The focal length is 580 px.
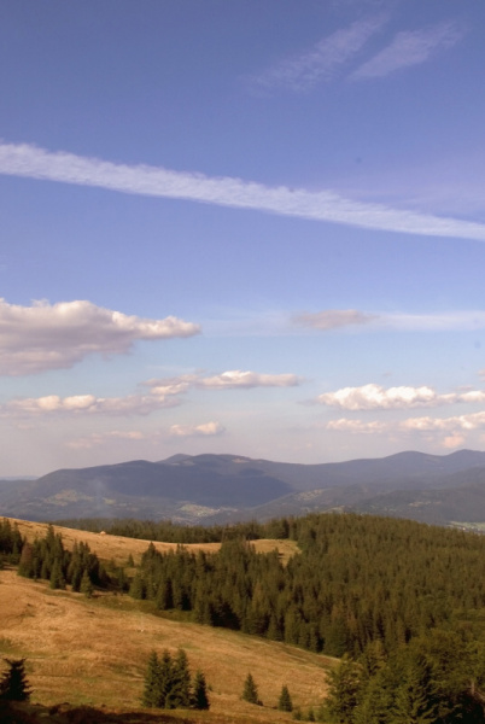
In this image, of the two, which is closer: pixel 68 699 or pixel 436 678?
pixel 68 699

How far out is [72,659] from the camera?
244 ft

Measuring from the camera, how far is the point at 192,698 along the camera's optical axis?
59125 millimetres

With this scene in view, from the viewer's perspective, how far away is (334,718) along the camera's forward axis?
212 ft

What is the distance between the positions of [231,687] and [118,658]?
51.9 feet

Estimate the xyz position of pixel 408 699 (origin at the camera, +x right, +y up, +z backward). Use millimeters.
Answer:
(17310, -35187, -60344)

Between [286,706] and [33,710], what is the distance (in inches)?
1416

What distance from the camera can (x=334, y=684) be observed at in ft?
221

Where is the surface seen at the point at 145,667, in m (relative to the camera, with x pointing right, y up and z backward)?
(-13.11, -41.28, -78.06)

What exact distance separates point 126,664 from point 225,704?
60.1 feet

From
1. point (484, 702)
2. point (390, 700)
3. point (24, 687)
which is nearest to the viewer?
point (24, 687)

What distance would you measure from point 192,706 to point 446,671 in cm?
3963

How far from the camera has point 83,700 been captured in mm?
55438

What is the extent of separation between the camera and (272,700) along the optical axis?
2928 inches

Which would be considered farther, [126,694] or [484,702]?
[484,702]

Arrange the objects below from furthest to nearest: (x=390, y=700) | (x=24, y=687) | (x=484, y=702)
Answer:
(x=484, y=702) → (x=390, y=700) → (x=24, y=687)

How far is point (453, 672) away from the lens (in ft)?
253

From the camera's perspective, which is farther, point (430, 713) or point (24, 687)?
point (430, 713)

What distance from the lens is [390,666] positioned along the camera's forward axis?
6850 cm

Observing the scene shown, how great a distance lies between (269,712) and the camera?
6231 cm

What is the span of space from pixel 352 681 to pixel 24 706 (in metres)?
39.4

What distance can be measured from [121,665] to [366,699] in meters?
33.1

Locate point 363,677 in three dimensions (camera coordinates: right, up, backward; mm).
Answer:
(15227, -39621, -72625)
